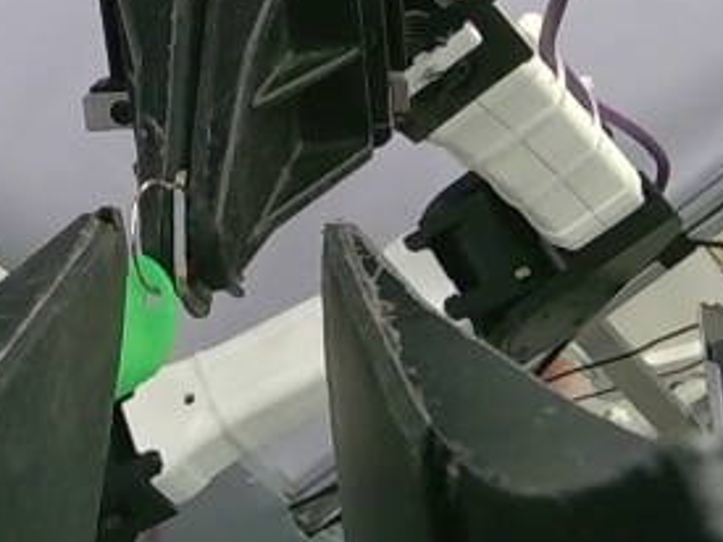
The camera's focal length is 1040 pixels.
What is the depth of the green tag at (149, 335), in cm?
16.0
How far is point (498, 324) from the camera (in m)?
0.554
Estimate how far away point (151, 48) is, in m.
0.194
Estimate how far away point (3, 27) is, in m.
0.823
